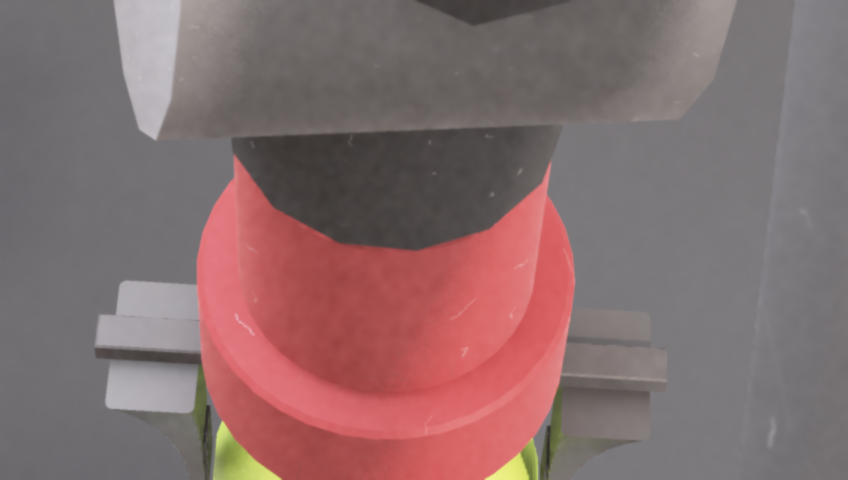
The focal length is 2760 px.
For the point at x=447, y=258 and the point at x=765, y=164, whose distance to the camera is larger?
point at x=765, y=164
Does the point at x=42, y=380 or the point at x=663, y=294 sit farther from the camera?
point at x=42, y=380
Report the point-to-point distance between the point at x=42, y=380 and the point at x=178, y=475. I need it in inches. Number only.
2.9
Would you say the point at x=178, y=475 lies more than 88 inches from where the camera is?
No
